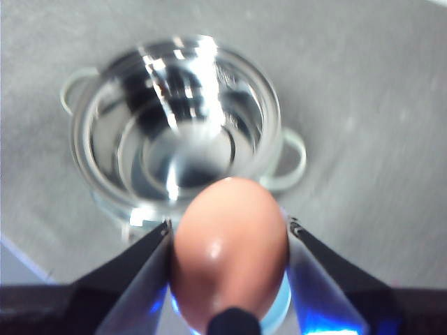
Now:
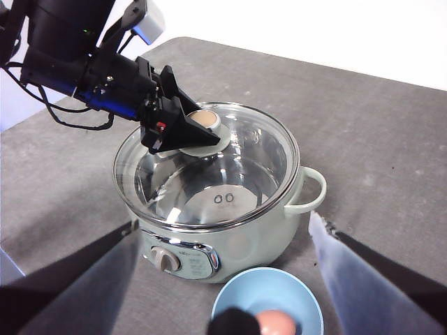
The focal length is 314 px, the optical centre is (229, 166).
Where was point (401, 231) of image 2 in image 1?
[374, 184]
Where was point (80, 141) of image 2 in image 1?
[19, 55]
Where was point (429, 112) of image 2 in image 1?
[428, 37]
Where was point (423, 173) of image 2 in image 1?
[408, 117]
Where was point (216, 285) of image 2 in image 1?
hidden
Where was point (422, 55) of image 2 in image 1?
out of view
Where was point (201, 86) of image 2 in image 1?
out of view
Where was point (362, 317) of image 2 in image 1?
on the gripper
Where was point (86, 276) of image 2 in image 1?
on the gripper
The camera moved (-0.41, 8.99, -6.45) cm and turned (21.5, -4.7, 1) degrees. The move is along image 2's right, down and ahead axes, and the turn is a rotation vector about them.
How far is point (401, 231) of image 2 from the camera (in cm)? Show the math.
In image 1: (374, 184)
Lens distortion: small
Without the rotation = (374, 184) rotated by (-21.5, 4.7, -1) degrees = (425, 312)
Parallax in y = 312 - 231 = 81 px
Pixels from centre = 312 - 166 = 146 px
Depth = (focal length * move down - pixels from centre * move ahead) / parallax = (314 * 8.99 - 146 * (-6.45)) / 81 = (2822.86 - (-941.7)) / 81 = 3764.56 / 81 = 46.5 cm
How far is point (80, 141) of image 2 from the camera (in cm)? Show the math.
In image 1: (19, 55)
Lens distortion: small
Without the rotation = (19, 55) rotated by (-21.5, 4.7, -1) degrees = (64, 182)
Parallax in y = 182 - 141 = 41 px
Pixels from centre = 182 - 166 = 16 px
Depth = (focal length * move down - pixels from centre * move ahead) / parallax = (314 * 8.99 - 16 * (-6.45)) / 41 = (2822.86 - (-103.2)) / 41 = 2926.06 / 41 = 71.4 cm
